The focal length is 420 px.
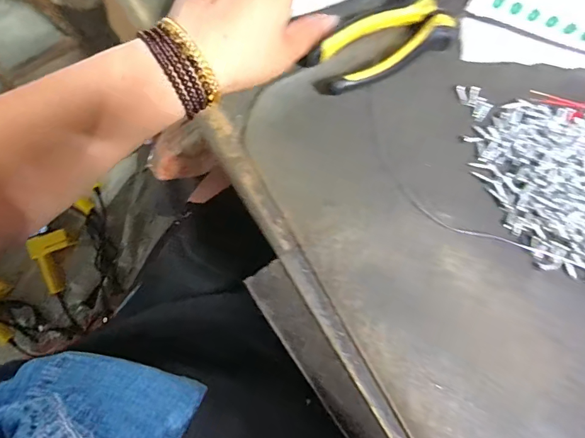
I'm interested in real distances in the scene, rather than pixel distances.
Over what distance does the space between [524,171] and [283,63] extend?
18.0cm

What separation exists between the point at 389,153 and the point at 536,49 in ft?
0.464

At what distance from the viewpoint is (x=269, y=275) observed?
300 mm

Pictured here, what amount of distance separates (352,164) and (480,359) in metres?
0.147

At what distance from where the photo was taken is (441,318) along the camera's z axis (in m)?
0.290

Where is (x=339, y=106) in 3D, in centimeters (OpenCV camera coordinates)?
(3.2, -8.1, 29.7)

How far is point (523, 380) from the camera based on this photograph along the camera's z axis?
289 millimetres

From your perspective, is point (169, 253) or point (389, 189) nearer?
point (389, 189)

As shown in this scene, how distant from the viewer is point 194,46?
0.228 m

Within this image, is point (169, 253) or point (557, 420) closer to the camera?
point (557, 420)

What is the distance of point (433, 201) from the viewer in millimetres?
300

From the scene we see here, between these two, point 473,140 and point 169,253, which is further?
point 169,253

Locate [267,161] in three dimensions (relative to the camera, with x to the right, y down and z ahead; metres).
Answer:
(-0.019, -0.042, 0.292)

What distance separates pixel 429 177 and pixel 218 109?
0.512ft

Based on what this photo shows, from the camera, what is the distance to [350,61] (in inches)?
12.11

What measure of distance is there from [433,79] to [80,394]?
29.6 cm

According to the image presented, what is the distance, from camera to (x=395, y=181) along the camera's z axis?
0.976 feet

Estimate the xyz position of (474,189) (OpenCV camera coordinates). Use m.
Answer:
(0.122, -0.022, 0.302)

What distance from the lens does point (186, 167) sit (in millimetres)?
522

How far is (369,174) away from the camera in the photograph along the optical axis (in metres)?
0.296

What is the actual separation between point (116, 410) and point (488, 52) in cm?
33.7
